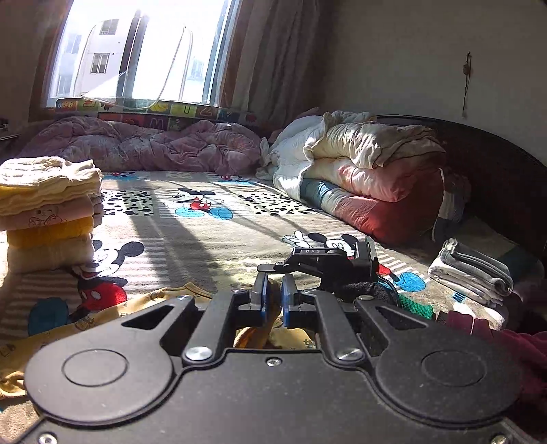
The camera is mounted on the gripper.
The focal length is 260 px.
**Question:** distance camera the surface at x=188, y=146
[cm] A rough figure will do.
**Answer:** 146 cm

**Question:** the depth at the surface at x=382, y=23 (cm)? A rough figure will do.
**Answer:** 130 cm

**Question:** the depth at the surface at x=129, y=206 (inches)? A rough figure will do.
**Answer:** 28 in

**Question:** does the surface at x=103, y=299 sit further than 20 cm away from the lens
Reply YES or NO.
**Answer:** YES

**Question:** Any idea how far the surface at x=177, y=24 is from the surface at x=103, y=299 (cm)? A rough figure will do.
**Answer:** 187 cm

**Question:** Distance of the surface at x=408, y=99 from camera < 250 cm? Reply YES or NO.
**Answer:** YES

